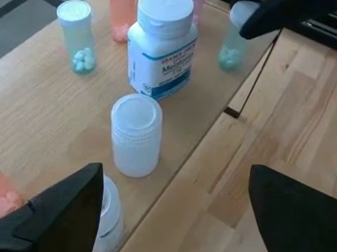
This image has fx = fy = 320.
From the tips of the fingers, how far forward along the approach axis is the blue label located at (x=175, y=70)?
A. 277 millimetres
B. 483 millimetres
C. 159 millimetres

C. 159 millimetres

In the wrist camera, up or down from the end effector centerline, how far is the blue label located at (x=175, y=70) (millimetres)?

9 millimetres up.

